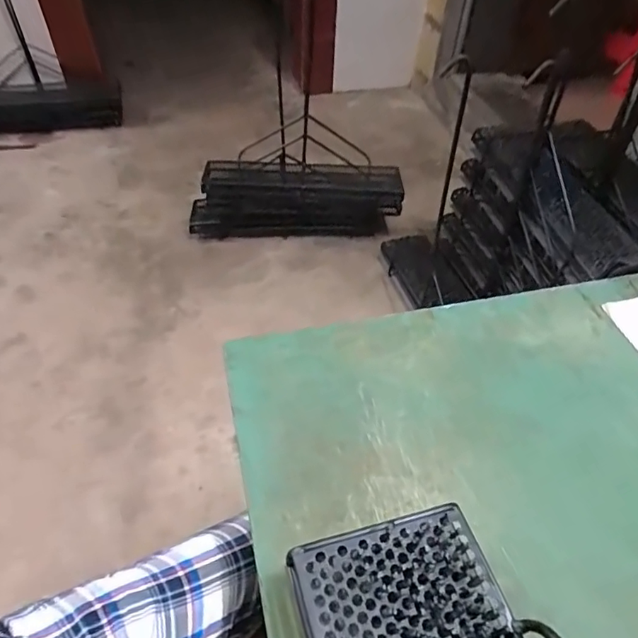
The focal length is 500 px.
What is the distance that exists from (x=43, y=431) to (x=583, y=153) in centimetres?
146.4

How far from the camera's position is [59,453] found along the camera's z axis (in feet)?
3.884

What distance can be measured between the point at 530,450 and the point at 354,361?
0.215 metres

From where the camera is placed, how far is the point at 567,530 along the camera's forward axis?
0.484 metres

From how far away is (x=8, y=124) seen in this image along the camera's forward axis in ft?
6.885

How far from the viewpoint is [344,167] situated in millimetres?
1668

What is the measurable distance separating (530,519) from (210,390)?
37.70 inches

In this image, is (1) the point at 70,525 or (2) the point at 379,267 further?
(2) the point at 379,267

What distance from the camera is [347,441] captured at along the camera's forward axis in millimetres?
530

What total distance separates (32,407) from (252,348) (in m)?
0.905

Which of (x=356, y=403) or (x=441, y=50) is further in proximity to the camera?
(x=441, y=50)

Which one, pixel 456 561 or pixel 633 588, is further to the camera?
pixel 633 588

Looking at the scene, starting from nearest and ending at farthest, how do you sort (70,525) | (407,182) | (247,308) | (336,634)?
(336,634) → (70,525) → (247,308) → (407,182)

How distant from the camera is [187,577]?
50.6cm

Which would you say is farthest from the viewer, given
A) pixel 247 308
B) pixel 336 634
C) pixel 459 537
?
pixel 247 308

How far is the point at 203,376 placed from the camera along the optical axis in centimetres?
136.0

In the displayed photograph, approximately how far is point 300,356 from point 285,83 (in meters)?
2.142

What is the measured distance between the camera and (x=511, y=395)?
59.2 centimetres

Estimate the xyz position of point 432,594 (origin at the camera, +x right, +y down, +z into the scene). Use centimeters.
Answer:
(8.4, 20.3, 36.9)

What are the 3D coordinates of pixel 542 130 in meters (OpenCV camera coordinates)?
(0.479, -0.405, 1.088)

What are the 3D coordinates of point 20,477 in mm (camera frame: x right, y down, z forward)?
(-689, 365, 1164)

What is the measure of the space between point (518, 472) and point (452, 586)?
0.193 metres

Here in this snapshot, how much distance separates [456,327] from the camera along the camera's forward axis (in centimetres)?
64.3
